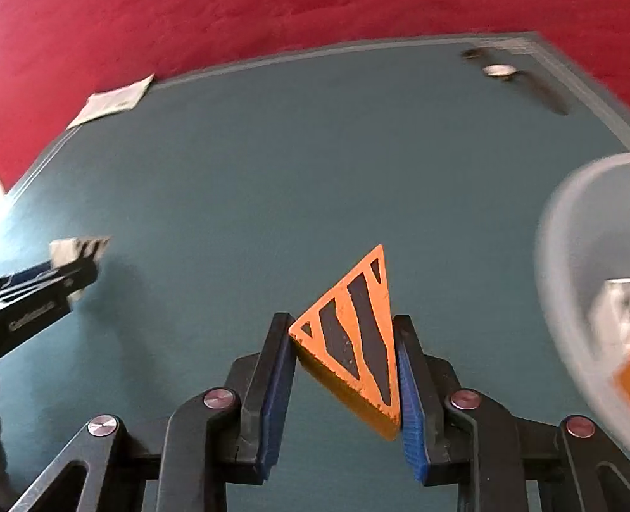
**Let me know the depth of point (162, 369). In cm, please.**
Maybe 20.2cm.

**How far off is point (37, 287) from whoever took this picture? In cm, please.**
I'd estimate 16.4cm.

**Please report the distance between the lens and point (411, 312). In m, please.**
0.199m or so.

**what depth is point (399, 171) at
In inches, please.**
That's 11.2in.

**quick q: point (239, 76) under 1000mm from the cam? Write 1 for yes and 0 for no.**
1

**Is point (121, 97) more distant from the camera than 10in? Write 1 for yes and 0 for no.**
1

